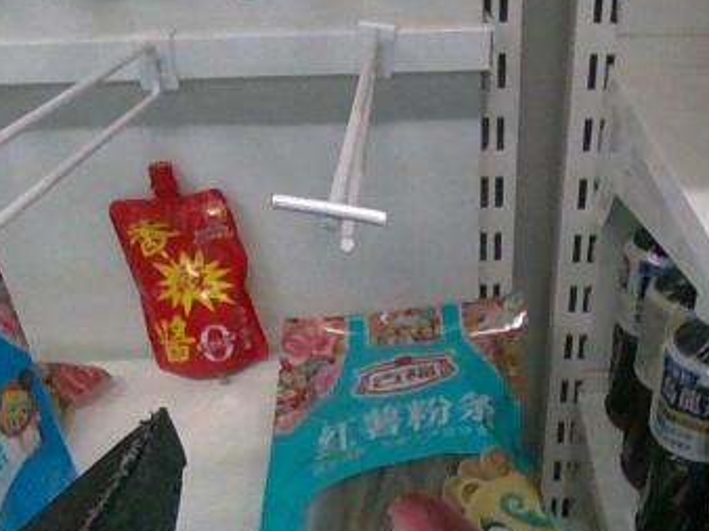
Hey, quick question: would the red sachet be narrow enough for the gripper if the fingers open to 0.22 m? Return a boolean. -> true
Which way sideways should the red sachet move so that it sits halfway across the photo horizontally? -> right
